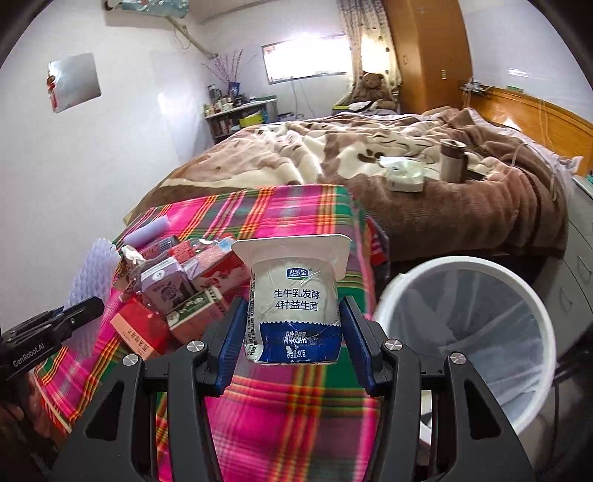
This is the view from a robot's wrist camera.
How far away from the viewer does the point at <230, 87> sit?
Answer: It's roughly 215.7 centimeters from the lens.
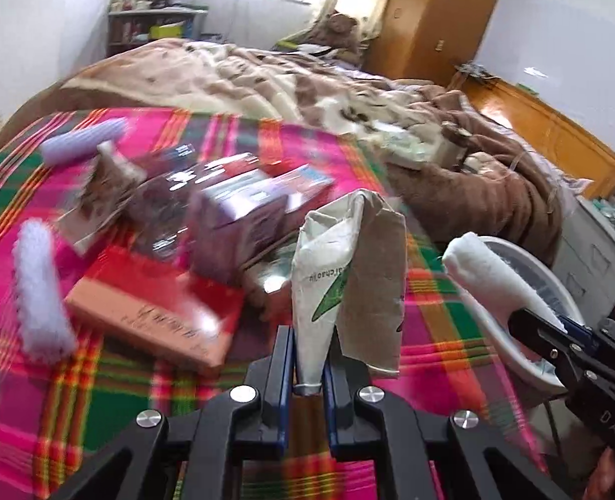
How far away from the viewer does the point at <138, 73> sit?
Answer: It's roughly 59.9 centimeters from the lens.
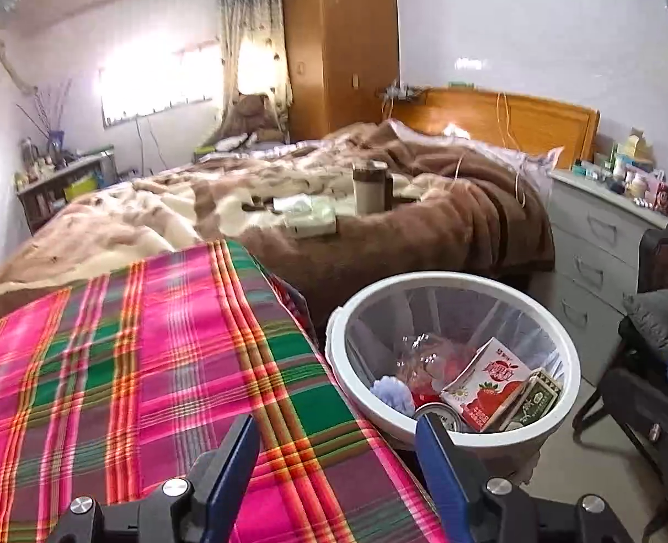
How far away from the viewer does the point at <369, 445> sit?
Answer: It's roughly 19.9 centimeters from the lens.
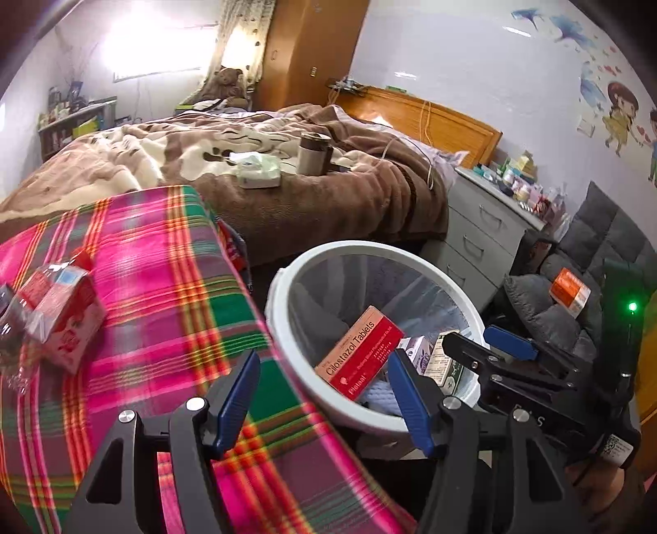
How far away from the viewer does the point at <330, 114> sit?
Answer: It's roughly 122.6 centimeters from the lens.
